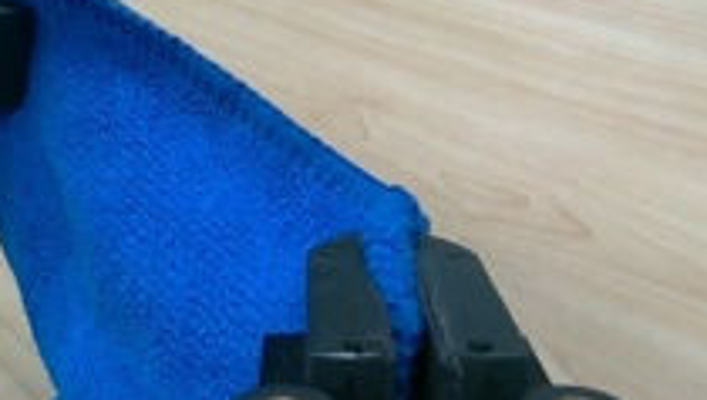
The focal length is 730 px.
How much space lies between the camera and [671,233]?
0.829 ft

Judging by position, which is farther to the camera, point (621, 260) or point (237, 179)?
point (621, 260)

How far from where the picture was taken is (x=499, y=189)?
0.911 feet

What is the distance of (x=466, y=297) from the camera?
0.09 meters

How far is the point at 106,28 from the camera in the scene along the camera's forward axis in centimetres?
13.0

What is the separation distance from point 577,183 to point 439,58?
99mm

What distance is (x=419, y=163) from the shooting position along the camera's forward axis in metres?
0.29

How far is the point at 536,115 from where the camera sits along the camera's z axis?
30.5 centimetres

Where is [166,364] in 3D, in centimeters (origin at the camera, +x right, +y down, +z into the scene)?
(-2.9, 2.5, 11.0)

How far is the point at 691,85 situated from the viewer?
306 millimetres

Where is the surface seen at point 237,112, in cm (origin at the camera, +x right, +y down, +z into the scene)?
(-2.0, -1.5, 12.7)

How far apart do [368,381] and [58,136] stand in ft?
0.30

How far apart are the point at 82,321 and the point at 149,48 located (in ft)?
0.16

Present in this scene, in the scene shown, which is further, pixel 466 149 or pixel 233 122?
pixel 466 149

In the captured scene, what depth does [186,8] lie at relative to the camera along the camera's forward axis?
408 millimetres

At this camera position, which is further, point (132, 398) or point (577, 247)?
point (577, 247)

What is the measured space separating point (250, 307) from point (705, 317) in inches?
6.74
